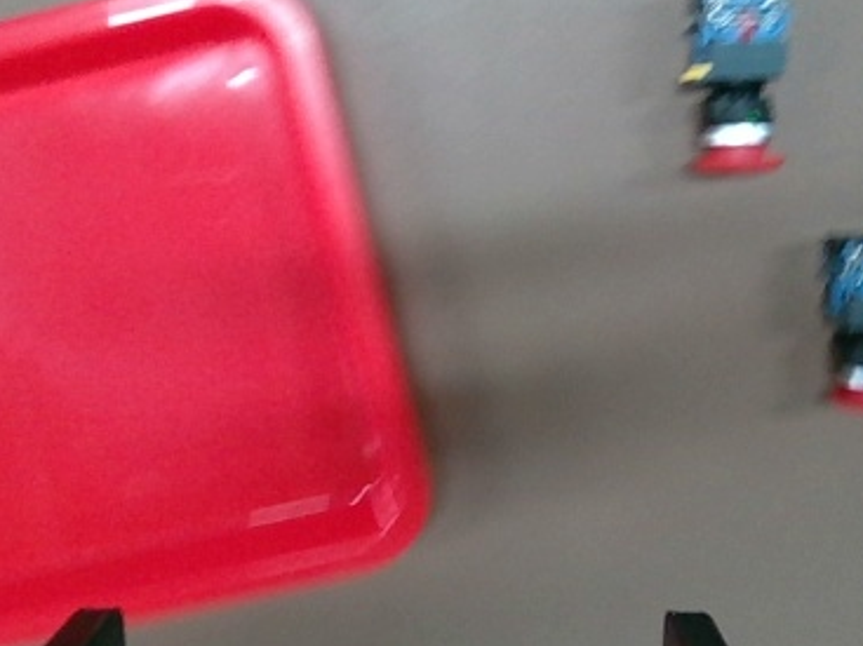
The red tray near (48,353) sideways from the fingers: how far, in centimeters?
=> left by 17.3cm
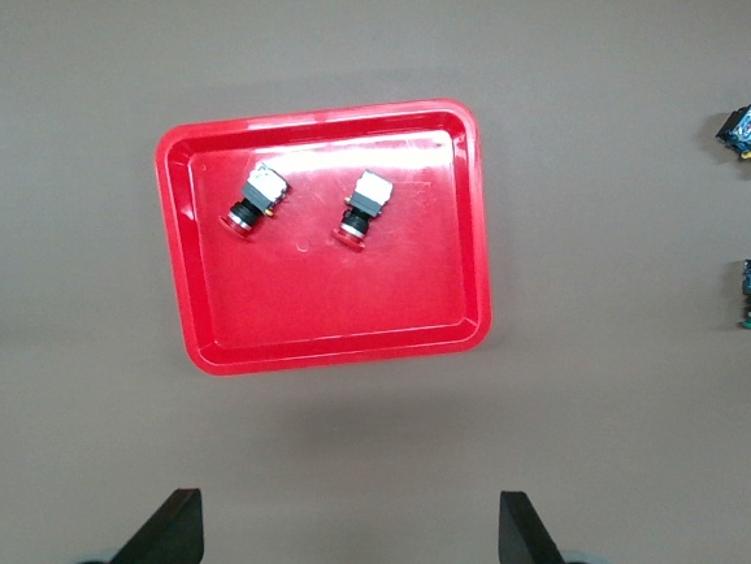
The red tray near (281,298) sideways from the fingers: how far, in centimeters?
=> left by 10.5cm
